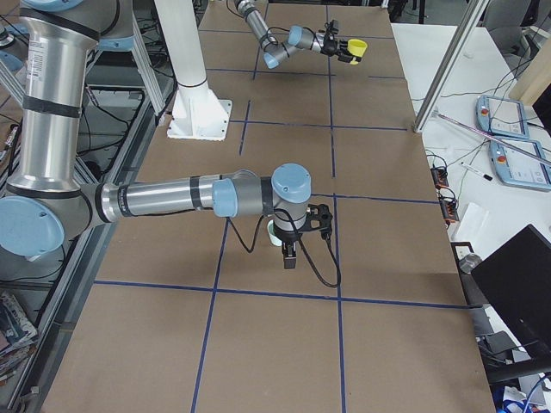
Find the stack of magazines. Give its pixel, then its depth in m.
(18, 331), 1.529 m
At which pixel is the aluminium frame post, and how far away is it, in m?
(473, 15), 1.016 m
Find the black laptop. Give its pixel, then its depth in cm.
(516, 276), 82.3 cm
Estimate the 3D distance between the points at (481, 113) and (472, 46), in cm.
72.4
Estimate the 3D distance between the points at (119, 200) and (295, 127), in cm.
93.0
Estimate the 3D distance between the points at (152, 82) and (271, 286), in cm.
96.2
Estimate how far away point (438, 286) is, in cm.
102.9
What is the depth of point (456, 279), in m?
1.04
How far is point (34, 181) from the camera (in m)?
0.56
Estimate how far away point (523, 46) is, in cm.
245.0
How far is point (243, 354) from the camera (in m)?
0.92
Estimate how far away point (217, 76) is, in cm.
169.4
